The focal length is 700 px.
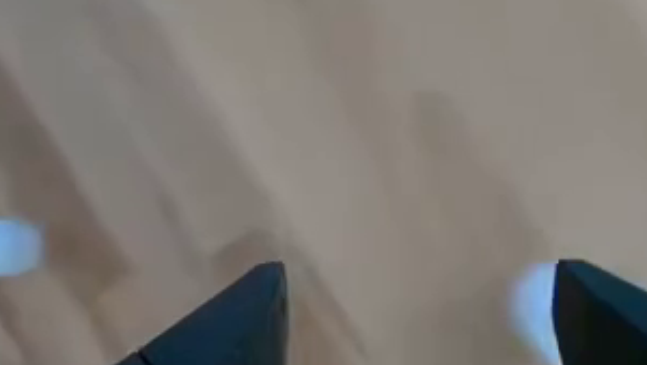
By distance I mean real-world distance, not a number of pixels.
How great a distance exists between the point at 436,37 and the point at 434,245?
8.3 cm

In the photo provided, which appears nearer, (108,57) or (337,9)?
(337,9)

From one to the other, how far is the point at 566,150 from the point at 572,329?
185 millimetres

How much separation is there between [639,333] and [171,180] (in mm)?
383

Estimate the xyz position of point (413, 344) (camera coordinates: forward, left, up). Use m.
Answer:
(0.269, -0.035, -0.062)

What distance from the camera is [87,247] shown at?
441mm

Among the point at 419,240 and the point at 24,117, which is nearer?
the point at 419,240

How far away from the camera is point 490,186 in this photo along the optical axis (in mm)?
271

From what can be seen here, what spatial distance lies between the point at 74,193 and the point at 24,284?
0.063m

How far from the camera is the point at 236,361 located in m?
0.076

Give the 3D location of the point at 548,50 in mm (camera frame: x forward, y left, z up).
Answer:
(272, -90, 52)

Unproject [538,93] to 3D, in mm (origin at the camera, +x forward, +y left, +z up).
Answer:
(271, -85, 35)

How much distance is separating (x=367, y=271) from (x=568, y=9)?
0.131m

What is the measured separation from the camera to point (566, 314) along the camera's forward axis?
0.323 feet

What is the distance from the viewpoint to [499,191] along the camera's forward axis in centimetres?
27.0

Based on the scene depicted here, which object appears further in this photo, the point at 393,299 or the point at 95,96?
the point at 95,96

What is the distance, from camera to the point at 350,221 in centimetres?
27.5

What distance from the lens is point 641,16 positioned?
26.9 centimetres

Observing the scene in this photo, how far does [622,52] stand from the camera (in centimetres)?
26.8

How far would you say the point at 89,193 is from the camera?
44.3cm

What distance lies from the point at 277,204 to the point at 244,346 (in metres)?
0.201
